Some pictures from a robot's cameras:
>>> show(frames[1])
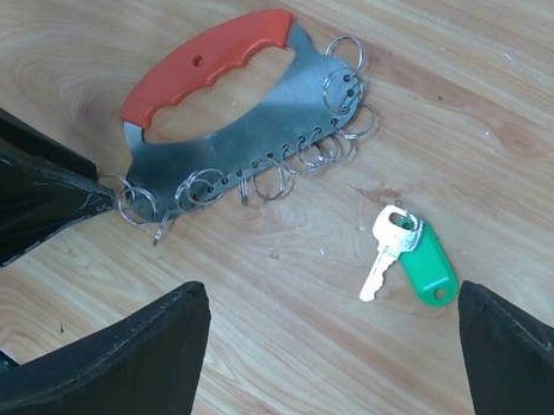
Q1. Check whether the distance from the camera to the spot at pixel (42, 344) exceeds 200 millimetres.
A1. Yes

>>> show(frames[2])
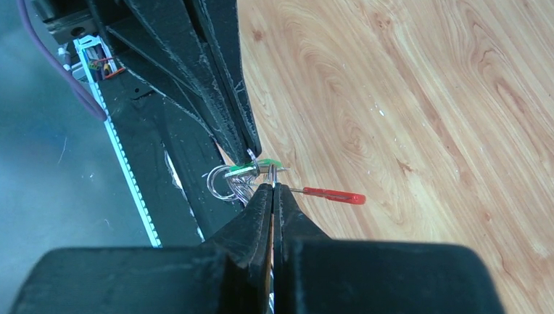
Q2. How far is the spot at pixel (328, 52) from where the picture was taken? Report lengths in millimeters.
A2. 417 millimetres

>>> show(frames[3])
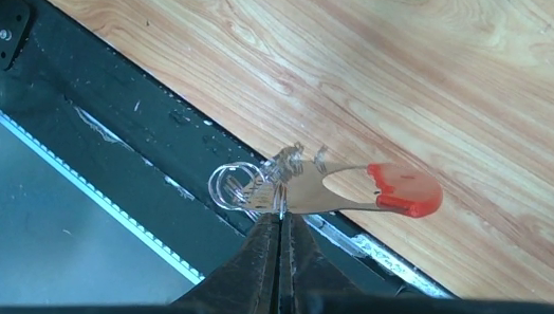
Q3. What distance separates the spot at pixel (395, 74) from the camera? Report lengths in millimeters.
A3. 337 millimetres

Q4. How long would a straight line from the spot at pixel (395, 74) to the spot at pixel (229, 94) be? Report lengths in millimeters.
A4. 136 millimetres

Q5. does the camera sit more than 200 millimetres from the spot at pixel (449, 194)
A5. Yes

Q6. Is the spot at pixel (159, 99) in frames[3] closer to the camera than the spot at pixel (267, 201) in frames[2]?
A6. No

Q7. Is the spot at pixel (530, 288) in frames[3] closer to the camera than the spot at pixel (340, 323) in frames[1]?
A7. No

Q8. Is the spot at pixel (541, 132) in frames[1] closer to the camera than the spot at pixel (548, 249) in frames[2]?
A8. Yes

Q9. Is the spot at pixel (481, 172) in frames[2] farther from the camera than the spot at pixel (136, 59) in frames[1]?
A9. Yes

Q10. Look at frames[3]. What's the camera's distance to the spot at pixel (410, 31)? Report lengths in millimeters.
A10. 331 millimetres

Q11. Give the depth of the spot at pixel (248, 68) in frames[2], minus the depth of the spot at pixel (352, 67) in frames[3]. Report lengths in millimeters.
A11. 78 millimetres

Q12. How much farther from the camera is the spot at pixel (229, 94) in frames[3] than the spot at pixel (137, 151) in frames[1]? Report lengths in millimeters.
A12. 63 millimetres

